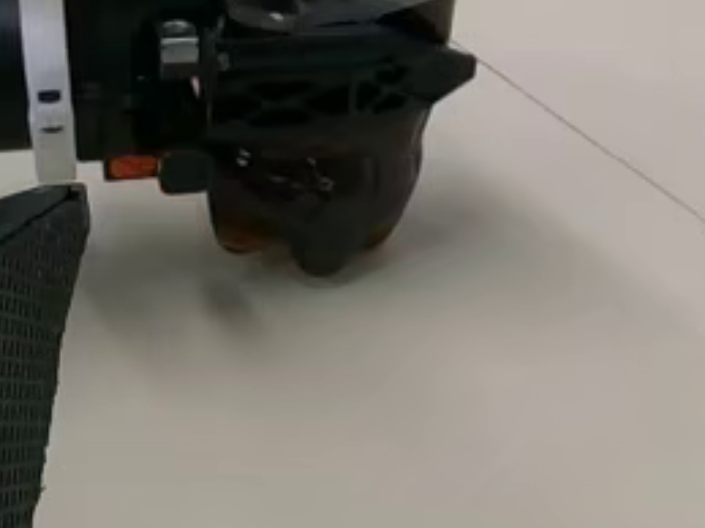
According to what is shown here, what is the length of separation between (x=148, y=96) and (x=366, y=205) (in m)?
0.072

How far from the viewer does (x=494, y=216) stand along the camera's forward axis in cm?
35.1

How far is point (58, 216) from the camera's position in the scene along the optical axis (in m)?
0.096

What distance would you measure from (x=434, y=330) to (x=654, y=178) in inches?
4.63

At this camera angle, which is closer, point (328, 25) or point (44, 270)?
point (44, 270)

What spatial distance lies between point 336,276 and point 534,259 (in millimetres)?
61

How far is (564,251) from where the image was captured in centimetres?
33.7

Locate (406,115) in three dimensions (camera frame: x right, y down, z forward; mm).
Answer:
(15, -40, 289)

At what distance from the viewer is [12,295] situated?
3.29 inches

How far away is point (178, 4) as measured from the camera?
0.260 metres

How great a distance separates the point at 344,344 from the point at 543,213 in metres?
0.094

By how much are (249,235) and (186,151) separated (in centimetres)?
4.7

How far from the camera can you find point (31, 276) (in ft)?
0.291

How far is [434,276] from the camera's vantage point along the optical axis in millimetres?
324

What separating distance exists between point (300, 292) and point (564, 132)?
0.452 feet

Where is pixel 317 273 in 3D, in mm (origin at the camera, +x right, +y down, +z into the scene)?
(-10, 2, 321)

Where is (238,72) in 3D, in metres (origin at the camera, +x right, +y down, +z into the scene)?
(-0.028, -0.047, 0.260)

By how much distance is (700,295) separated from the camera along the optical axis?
322 mm

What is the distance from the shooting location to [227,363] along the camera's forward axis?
28.9cm
